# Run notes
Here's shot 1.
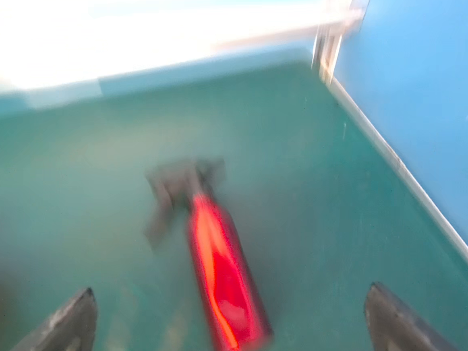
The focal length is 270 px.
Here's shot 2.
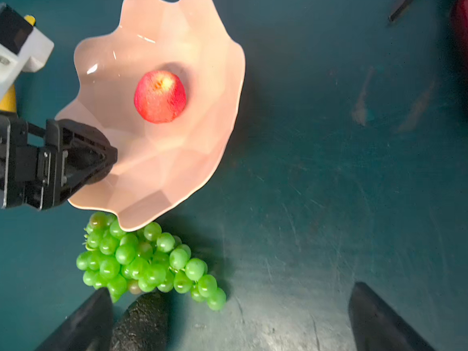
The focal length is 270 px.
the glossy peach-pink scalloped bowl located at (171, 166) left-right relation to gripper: left
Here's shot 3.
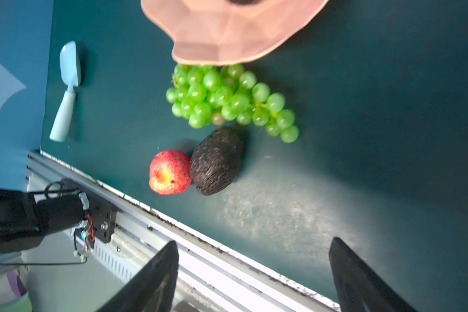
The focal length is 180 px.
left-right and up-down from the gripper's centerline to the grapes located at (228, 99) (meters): left 0.018 and up 0.049
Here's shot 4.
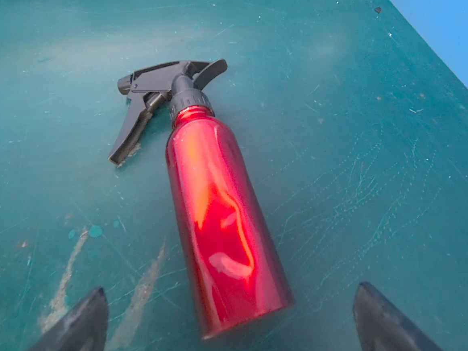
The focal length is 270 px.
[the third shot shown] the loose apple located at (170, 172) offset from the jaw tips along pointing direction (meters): 0.131
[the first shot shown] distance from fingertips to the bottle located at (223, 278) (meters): 0.144
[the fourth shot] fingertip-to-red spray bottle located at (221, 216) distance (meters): 0.048
